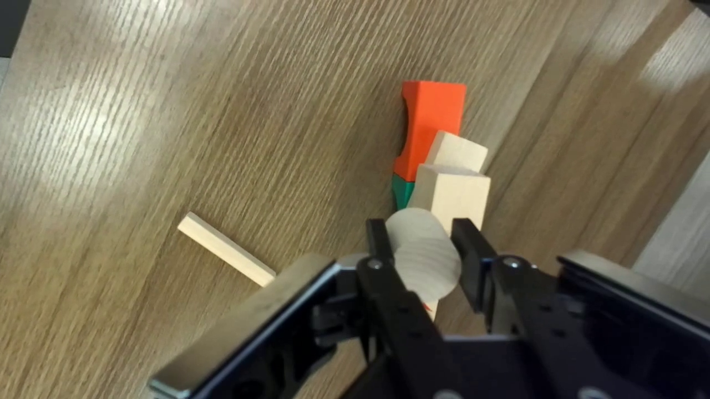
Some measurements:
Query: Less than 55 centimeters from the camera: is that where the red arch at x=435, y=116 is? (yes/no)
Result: yes
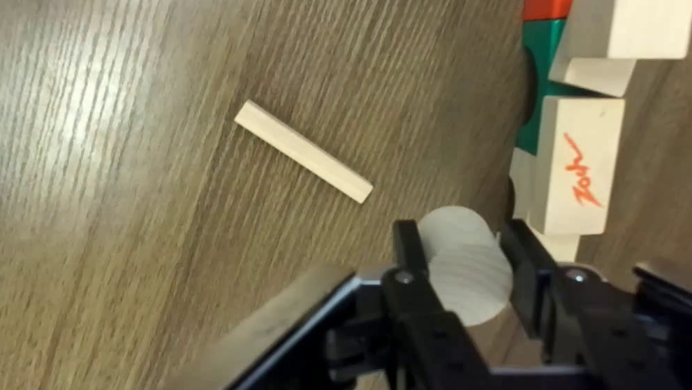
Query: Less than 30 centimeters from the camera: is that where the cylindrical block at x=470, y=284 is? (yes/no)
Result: yes
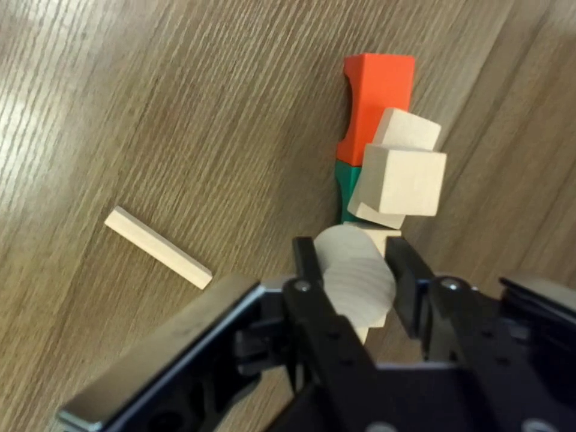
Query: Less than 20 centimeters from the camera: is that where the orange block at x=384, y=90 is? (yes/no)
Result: no
